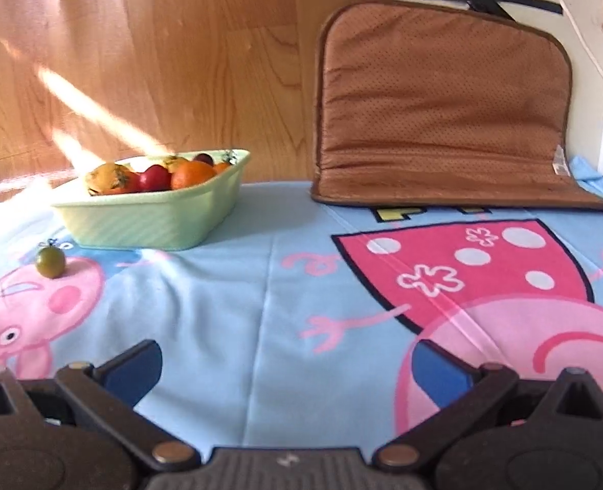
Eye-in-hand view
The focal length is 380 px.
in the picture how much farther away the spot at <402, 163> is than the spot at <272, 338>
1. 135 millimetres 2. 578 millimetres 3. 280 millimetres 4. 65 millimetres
3
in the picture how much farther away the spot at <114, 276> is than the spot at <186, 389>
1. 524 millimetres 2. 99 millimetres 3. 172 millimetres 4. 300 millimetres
2
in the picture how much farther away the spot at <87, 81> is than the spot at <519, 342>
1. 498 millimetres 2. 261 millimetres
2
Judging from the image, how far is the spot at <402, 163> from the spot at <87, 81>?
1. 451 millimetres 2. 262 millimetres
1
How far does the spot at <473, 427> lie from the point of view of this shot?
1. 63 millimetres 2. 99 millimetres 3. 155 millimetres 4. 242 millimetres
1
